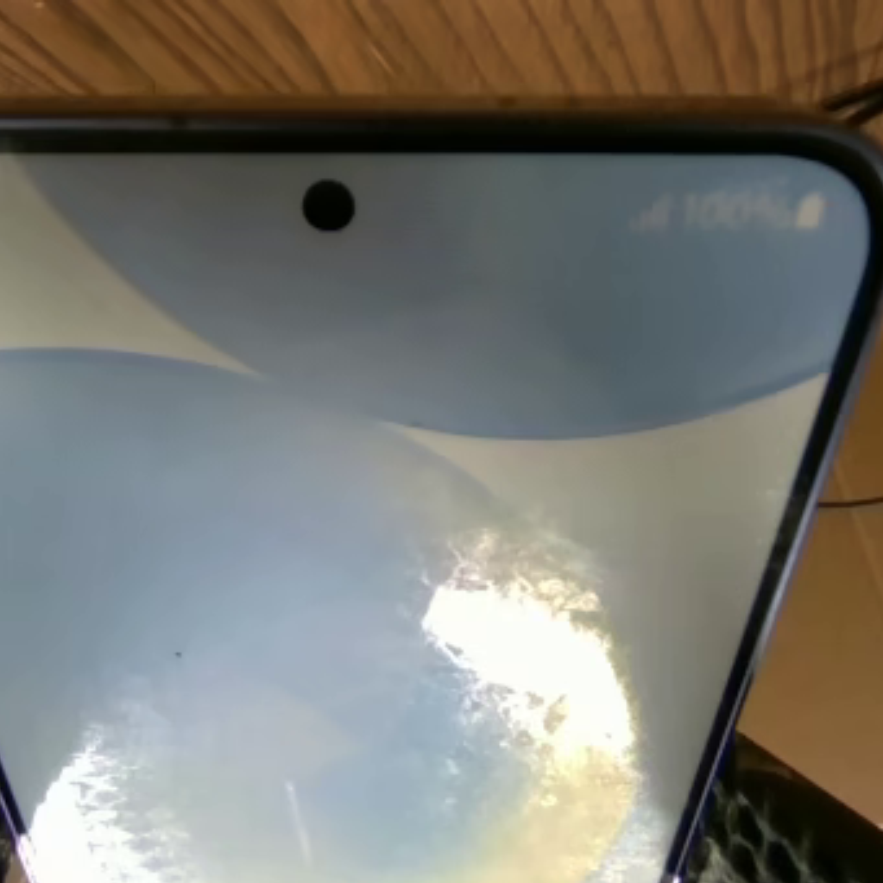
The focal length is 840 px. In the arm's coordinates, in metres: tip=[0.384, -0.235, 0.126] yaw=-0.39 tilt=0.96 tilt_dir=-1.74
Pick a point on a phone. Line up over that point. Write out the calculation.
Phone: at (348, 397)
Going straight down, the gripper lands at: (356, 764)
Error right in the image ≈ 0.009 m
Error up in the image ≈ 0.034 m
Image right, in the arm's axes = (cos(yaw), sin(yaw)) = (cos(-0.39), sin(-0.39)) = (0.925, -0.380)
Image up, in the arm's axes = (-sin(yaw), cos(yaw)) = (0.380, 0.925)
Move = error right · image right + error up · image up = 0.009 · (0.925, -0.380) + 0.034 · (0.380, 0.925) = (0.021, 0.028) m
Goal = tip + move = (0.384, -0.235) + (0.021, 0.028) = (0.405, -0.207) m
Distance to move = √(0.021² + 0.028²) = 0.035 m
Lined up before the move (within 0.02 m)? 0.035 ≥ 0.02, so no
